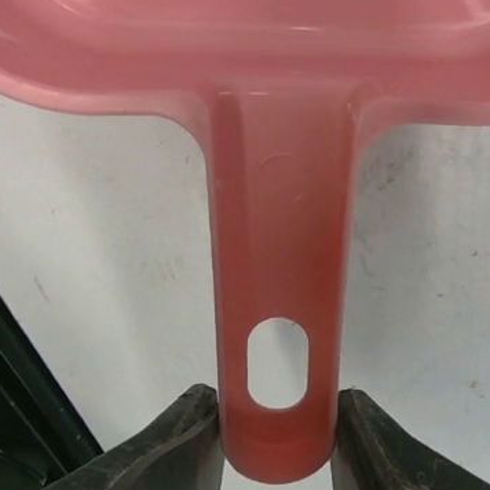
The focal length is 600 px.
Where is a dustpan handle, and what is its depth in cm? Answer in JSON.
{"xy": [281, 131], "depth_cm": 10.6}
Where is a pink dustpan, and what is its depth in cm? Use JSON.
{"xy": [285, 72], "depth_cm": 10.8}
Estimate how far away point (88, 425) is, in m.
0.24
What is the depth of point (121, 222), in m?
0.17
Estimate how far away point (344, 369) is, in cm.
20.5
